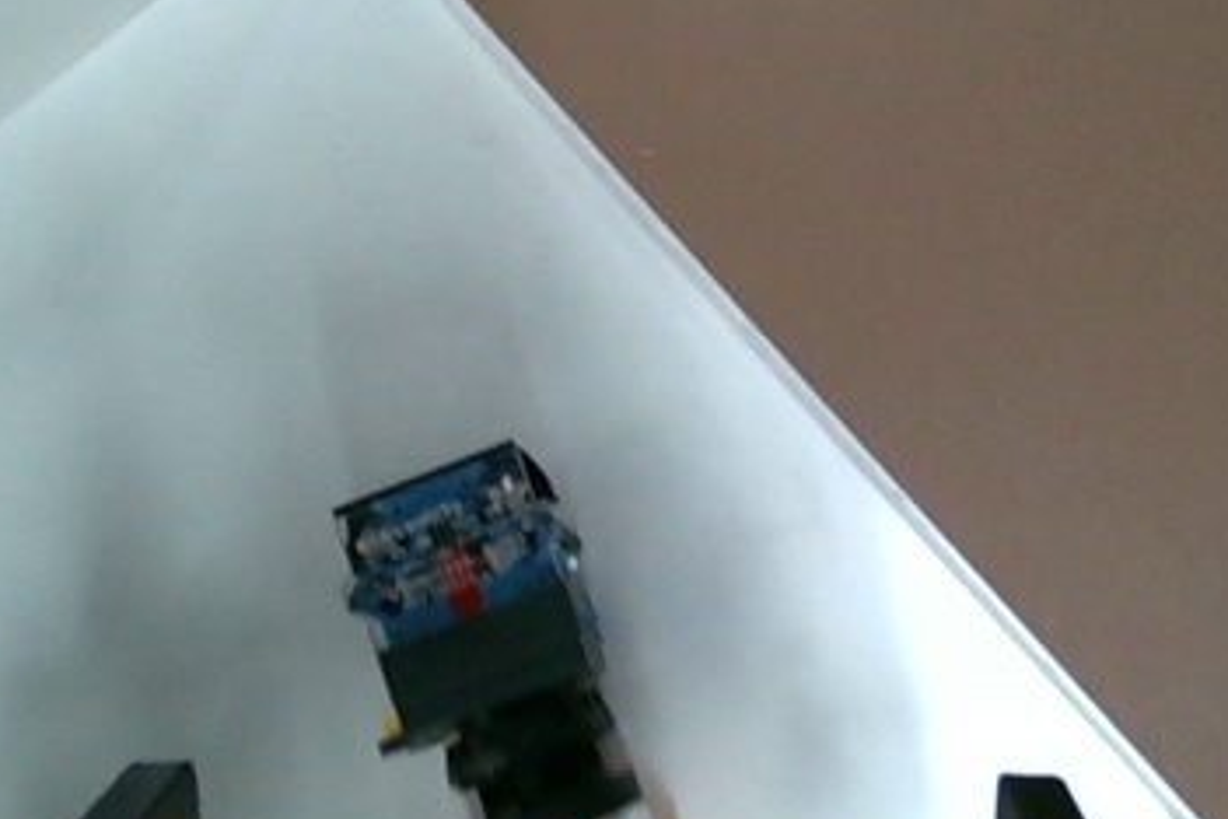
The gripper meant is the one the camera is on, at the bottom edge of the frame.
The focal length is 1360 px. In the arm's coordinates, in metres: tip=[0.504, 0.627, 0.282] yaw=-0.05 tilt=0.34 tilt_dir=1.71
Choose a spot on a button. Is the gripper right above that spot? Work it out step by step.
Button: at (488, 684)
Where the gripper would land: (665, 743)
Gap right in the picture ~ -0.026 m
Gap up in the picture ~ 0.012 m
Picture right, in the arm's axes = (cos(yaw), sin(yaw)) = (cos(-0.05), sin(-0.05)) = (0.999, -0.050)
Picture up, in the arm's axes = (-sin(yaw), cos(yaw)) = (0.050, 0.999)
Move = gap right * picture right + gap up * picture up = -0.026 * (0.999, -0.050) + 0.012 * (0.050, 0.999) = (-0.025, 0.013) m
New position = tip + move = (0.504, 0.627) + (-0.025, 0.013) = (0.479, 0.640) m
Distance to move = sqrt((-0.025)**2 + 0.013**2) = 0.028 m
Lined up (within 0.02 m)? 0.028 >= 0.02, so no
